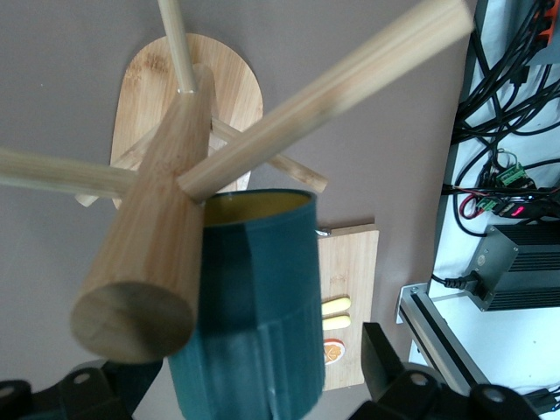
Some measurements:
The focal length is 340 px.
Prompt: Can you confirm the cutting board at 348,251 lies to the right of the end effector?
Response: Yes

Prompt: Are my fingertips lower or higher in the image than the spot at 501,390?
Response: Higher

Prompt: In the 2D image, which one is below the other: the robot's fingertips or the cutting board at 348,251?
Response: The robot's fingertips

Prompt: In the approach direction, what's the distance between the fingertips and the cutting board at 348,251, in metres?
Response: 0.264

